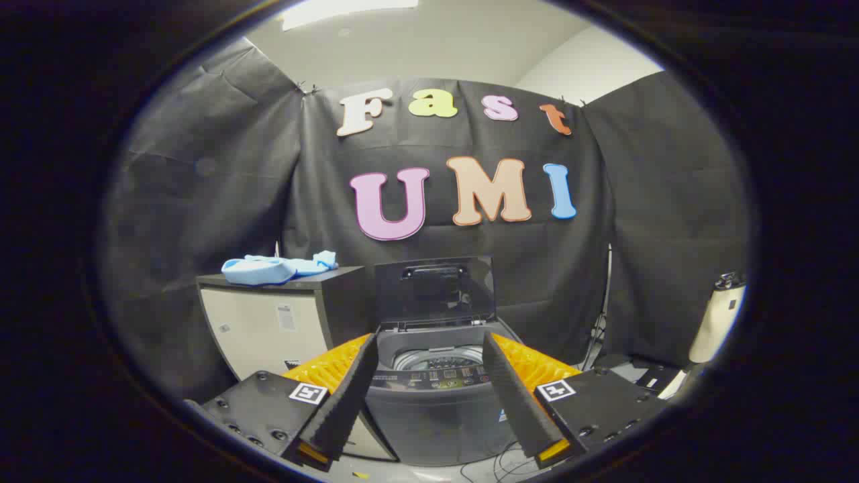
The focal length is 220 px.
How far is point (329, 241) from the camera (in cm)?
75.8
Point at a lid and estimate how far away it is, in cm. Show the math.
Pixel: (433, 292)
Opposite edges: (376, 296), (493, 289)
Size in the image = √((493 − 376)² + (296 − 289)²) = 117 px
Physical size ≈ 33.3 cm
Distance = focal length × physical size ÷ size in the image = 220 × 33.3 ÷ 117 = 62.6 cm
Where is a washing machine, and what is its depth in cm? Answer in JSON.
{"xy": [425, 380], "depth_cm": 33.2}
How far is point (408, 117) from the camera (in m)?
0.776
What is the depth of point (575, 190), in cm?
83.1
